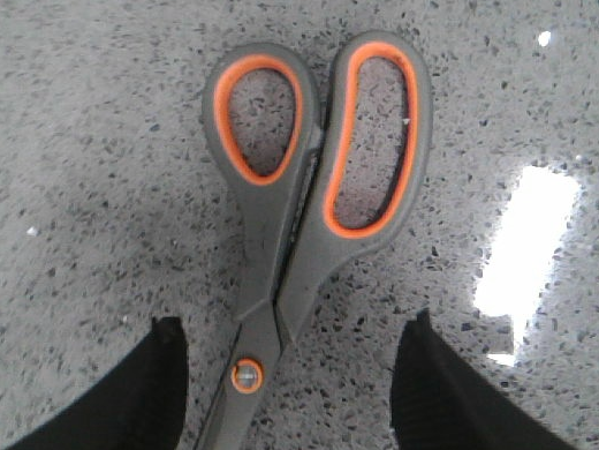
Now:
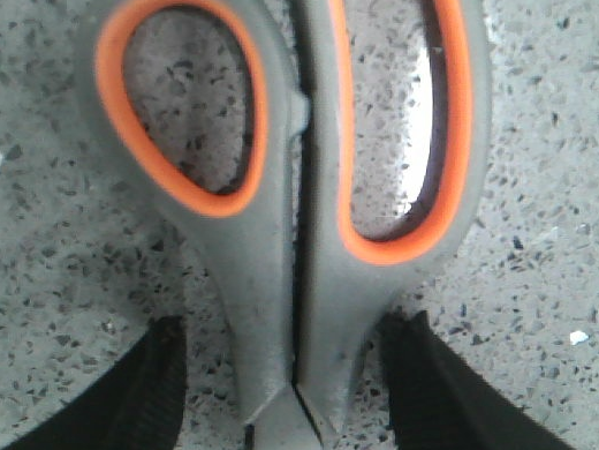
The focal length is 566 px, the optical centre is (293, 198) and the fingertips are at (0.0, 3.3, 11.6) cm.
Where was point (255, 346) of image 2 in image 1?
[255, 268]
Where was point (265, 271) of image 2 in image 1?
[274, 223]
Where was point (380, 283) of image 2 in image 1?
[339, 249]
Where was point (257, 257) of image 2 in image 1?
[271, 214]
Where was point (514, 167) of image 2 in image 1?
[439, 202]
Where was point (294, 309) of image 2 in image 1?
[286, 255]
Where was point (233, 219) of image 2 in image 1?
[263, 188]
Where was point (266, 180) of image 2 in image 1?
[288, 171]
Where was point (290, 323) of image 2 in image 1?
[281, 262]
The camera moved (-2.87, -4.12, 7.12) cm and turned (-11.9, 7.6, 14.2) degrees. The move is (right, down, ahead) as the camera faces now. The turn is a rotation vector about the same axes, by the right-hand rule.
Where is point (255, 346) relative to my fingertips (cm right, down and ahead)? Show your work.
Match in image 1: (255, 268)
Lens distortion: small
Corrected for the turn = (255, 268) rotated by (11.9, -7.6, -14.2) degrees = (183, 168)
Disparity in y = 168 - 346 = -178 px
Pixels from centre = 168 - 198 = -30 px
Depth = (focal length * move down - pixels from centre * move ahead) / disparity = (566 * (-4.12) - (-30) * 7.12) / (-178) = (-2331.92 - (-213.6)) / (-178) = -2118.32 / (-178) = 11.9 cm
Right of the camera = (x - centre x) * depth / focal length = (255 - 293) * 11.9 / 566 = -0.8 cm
Down from the camera = (y - centre y) * depth / focal length = (346 - 198) * 11.9 / 566 = 3.1 cm
From the fingertips = (right, down, depth) - fingertips = (-0.8, 3.1, 11.9) - (0.0, 3.3, 11.6) = (-0.8, -0.2, 0.3) cm
Between the fingers? yes
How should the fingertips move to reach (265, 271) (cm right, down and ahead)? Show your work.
Match in image 1: (274, 223)
Lens distortion: small
Corrected for the turn = (274, 223) rotated by (11.9, -7.6, -14.2) degrees = (190, 119)
Disparity in y = 119 - 271 = -152 px
Pixels from centre = 119 - 198 = -79 px
Depth = (focal length * move down - pixels from centre * move ahead) / disparity = (566 * (-4.12) - (-79) * 7.12) / (-152) = (-2331.92 - (-562.48)) / (-152) = -1769.44 / (-152) = 11.6 cm
Right of the camera = (x - centre x) * depth / focal length = (265 - 293) * 11.6 / 566 = -0.6 cm
Down from the camera = (y - centre y) * depth / focal length = (271 - 198) * 11.6 / 566 = 1.5 cm
From the fingertips = (right, down, depth) - fingertips = (-0.6, 1.5, 11.6) - (0.0, 3.3, 11.6) = (-0.6, -1.8, 0.0) cm
Between the fingers? maybe
